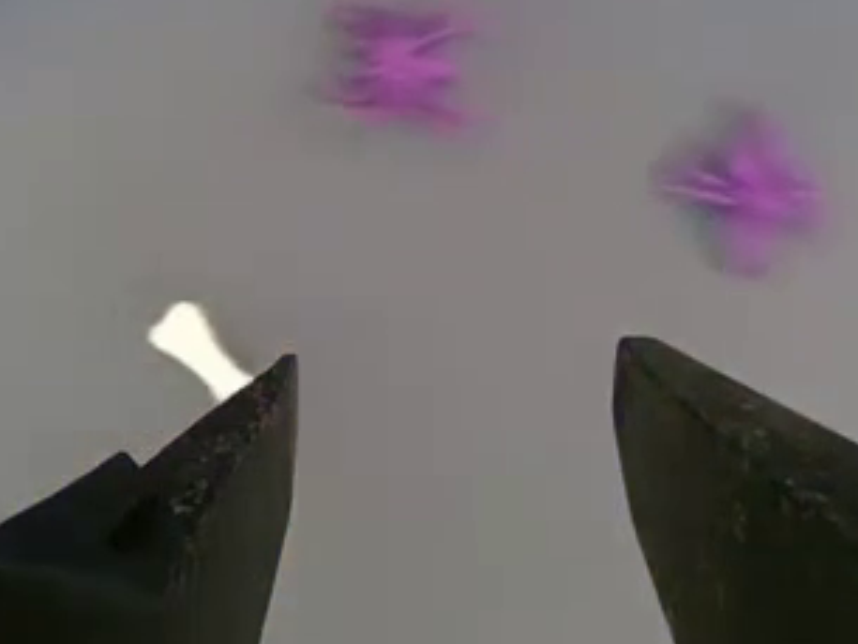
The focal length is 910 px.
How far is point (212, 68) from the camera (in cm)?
16.2
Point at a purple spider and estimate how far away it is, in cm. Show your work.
Pixel: (741, 178)
Edges: (710, 148), (783, 237)
Size in pixels = √((783 − 710)² + (237 − 148)²) = 115 px
Actual size ≈ 2.3 cm
Depth = focal length × actual size / size in pixels = 910 × 2.3 / 115 = 18.2 cm
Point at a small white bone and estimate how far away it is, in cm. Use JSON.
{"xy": [184, 338], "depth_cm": 15.6}
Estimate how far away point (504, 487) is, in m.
0.16
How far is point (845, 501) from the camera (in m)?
0.07
